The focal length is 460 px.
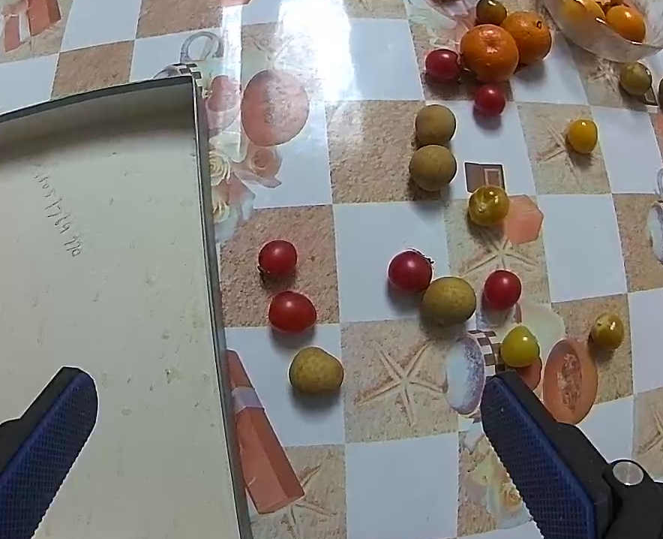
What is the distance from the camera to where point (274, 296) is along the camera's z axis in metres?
0.25

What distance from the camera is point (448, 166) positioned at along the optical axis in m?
0.24

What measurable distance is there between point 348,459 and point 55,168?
0.802 feet

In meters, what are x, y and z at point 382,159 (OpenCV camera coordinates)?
(0.030, -0.063, 0.262)

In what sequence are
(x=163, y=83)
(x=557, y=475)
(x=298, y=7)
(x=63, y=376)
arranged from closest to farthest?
(x=557, y=475), (x=63, y=376), (x=163, y=83), (x=298, y=7)

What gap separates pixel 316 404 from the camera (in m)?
0.24

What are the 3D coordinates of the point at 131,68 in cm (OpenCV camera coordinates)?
(-13.2, -13.3, 26.7)

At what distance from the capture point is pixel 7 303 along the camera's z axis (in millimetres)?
231

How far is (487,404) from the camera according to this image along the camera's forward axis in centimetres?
11.0

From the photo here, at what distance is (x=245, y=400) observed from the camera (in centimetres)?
23.8

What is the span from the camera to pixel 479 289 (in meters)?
0.25

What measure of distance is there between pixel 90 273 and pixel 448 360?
0.21 meters

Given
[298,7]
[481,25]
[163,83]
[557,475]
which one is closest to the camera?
[557,475]

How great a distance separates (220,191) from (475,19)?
0.22 m

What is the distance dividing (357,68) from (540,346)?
0.660ft

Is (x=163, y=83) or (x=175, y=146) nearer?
(x=163, y=83)

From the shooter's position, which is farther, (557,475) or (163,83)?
(163,83)

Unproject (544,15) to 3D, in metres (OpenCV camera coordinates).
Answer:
(0.168, -0.189, 0.289)

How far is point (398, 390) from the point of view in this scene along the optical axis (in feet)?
0.79

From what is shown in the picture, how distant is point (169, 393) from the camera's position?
0.762 ft

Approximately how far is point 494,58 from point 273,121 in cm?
14.1

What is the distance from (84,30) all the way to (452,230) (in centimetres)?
29.1

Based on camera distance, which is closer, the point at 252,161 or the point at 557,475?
the point at 557,475
